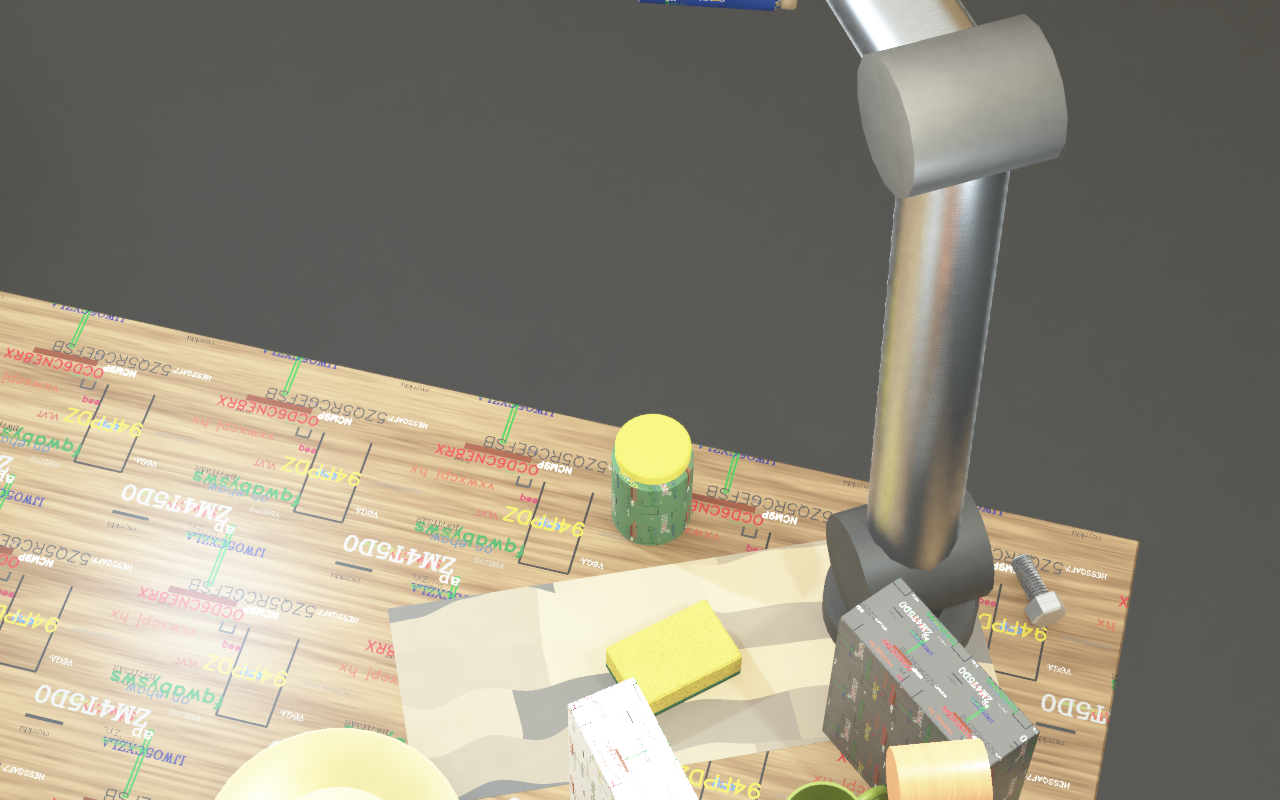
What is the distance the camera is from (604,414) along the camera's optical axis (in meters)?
3.35

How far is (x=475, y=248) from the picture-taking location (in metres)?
3.50

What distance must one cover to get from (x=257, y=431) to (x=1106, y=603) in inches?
32.18

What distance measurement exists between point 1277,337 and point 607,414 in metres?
0.90

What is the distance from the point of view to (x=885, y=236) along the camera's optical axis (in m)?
3.52

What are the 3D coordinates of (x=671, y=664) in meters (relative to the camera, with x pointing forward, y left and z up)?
(2.316, -0.028, -0.236)

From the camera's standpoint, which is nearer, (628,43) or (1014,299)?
(1014,299)

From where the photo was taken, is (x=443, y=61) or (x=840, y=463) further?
(x=443, y=61)

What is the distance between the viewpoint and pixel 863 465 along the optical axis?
130.58 inches

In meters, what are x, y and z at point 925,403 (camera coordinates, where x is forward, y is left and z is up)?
(2.066, -0.227, -0.003)

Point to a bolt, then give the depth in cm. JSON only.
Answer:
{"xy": [1037, 594], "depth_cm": 237.2}

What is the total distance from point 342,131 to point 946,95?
6.292 ft

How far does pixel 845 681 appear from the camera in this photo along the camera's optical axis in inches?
86.92

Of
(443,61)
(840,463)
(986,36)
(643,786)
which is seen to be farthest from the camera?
(443,61)

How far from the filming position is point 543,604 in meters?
2.39

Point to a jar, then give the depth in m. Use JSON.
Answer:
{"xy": [652, 480], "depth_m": 2.325}

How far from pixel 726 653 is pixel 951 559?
22.3 cm

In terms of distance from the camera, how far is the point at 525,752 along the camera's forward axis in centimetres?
230.3

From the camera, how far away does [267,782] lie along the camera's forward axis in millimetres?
2270
